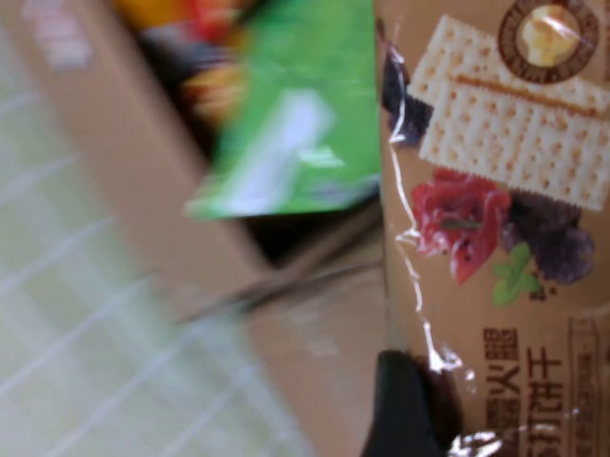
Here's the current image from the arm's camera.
Estimate the distance that separates the spot at (26, 330) and the spot at (472, 154). Give it in centimetres. Answer in a sentence.
Going straight from the spot at (26, 330) to the spot at (472, 154) covers 32.0 cm.

Work out whether the spot at (26, 330) or the spot at (472, 154) is the more distant one. Answer in a sentence.
Of the spot at (26, 330) and the spot at (472, 154), the one farther from the camera is the spot at (26, 330).

Which is more close to camera, the spot at (418, 333) or the spot at (263, 366)? Answer in a sentence.
Between the spot at (418, 333) and the spot at (263, 366), the one more in the foreground is the spot at (418, 333).

